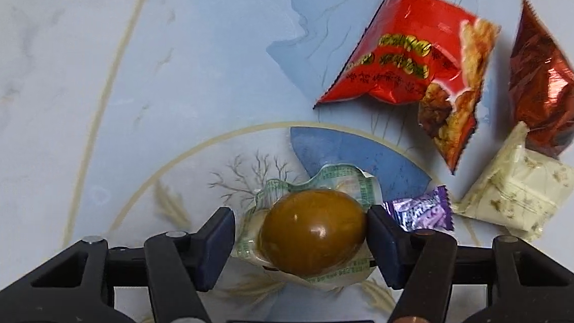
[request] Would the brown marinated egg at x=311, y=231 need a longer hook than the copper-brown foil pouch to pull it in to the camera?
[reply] No
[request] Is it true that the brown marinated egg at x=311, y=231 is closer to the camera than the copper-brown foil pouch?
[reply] Yes
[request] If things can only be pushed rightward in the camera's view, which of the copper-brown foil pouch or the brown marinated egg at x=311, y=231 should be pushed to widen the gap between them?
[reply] The copper-brown foil pouch
